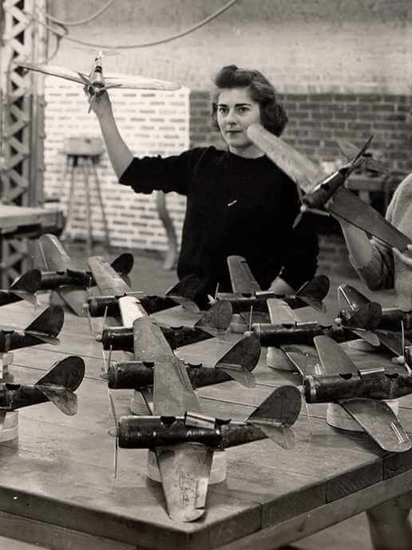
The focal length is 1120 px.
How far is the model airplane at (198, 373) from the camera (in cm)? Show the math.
Edges: (107, 384), (260, 353)
Physical size ≈ 38.9 cm
Size in the image = sqrt((260 - 107)^2 + (384 - 353)^2) = 156 px
Distance = focal length * physical size / size in the image = 1120 * 38.9 / 156 = 279.3 cm
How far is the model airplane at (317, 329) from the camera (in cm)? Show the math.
Edges: (252, 334), (370, 331)
Physical size ≈ 34.1 cm
Size in the image = sqrt((370 - 252)^2 + (334 - 331)^2) = 118 px
Distance = focal length * physical size / size in the image = 1120 * 34.1 / 118 = 323.7 cm
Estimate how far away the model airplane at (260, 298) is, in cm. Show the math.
Edges: (228, 269), (328, 291)
Physical size ≈ 34.5 cm
Size in the image = sqrt((328 - 228)^2 + (291 - 269)^2) = 102 px
Distance = focal length * physical size / size in the image = 1120 * 34.5 / 102 = 378.8 cm
